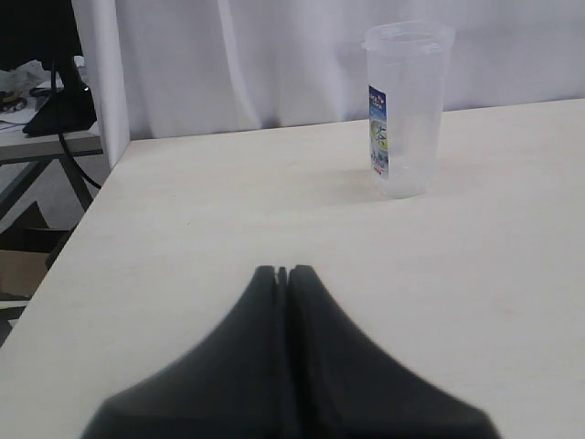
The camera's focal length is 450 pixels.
| depth reading for the point at <186, 255> (cm) | 44.9 |
| the point at <154, 109> camera range (cm) | 66.4 |
| the point at <302, 148> depth from viewpoint (cm) | 62.0 |
| lens-to-point at <44, 100> distance (cm) | 92.8 |
| depth of the point at <395, 105> (cm) | 44.1 |
| true distance the point at <154, 109> to the point at <160, 94> (cm) | 2.6 |
| range the point at <186, 255> to the point at <395, 105> (cm) | 25.4 |
